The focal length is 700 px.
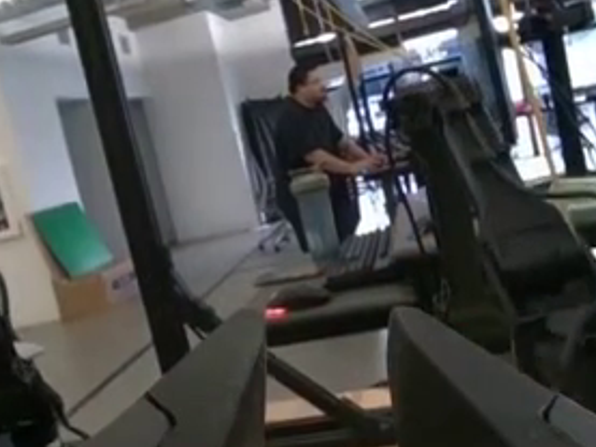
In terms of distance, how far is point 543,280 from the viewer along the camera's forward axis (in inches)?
20.57

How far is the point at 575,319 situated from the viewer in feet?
1.601

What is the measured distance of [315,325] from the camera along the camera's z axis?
123.7 cm

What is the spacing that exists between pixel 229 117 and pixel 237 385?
5604mm

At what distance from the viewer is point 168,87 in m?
5.545

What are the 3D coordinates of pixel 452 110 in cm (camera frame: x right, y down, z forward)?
(14.0, -10.3, 63.6)

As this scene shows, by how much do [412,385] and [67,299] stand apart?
16.320ft

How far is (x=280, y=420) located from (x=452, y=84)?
0.516m

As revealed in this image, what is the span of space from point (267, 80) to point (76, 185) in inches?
68.94

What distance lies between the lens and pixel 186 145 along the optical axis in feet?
18.343

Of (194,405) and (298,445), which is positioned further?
(298,445)

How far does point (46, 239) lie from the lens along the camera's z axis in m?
4.678

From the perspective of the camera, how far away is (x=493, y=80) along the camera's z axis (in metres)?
1.175

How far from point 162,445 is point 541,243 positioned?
509 mm

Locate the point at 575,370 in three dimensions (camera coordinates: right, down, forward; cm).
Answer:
(17.9, 9.5, 45.7)

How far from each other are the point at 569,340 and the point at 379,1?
5.295m

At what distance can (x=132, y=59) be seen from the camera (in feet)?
18.046

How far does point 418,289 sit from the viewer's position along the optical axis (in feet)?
4.089

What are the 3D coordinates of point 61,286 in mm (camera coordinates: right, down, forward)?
(-1639, 437, 4740)
